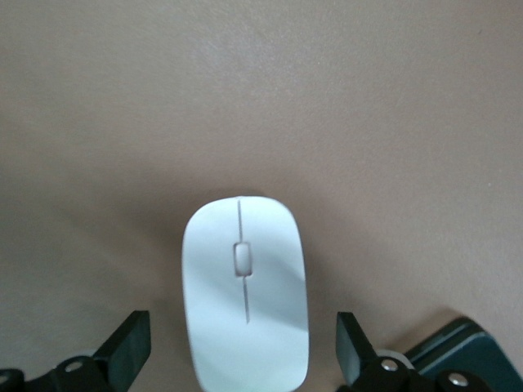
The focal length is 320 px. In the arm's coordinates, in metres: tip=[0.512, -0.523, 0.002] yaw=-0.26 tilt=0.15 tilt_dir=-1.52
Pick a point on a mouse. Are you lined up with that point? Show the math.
Mouse: pixel (242, 252)
Going straight down, the gripper lands at: (244, 319)
Error right in the picture: about 0.000 m
Error up in the picture: about 0.038 m
Picture right, in the arm's axes = (cos(yaw), sin(yaw)) = (cos(-0.26), sin(-0.26)) = (0.966, -0.257)
Picture up, in the arm's axes = (-sin(yaw), cos(yaw)) = (0.257, 0.966)
Move = error right * picture right + error up * picture up = 0.000 * (0.966, -0.257) + 0.038 * (0.257, 0.966) = (0.010, 0.037) m
Target = tip + move = (0.512, -0.523) + (0.010, 0.037) = (0.522, -0.486) m
Length of the move = sqrt(0.010^2 + 0.037^2) = 0.038 m
Lined up (within 0.02 m)? 0.038 >= 0.02, so no
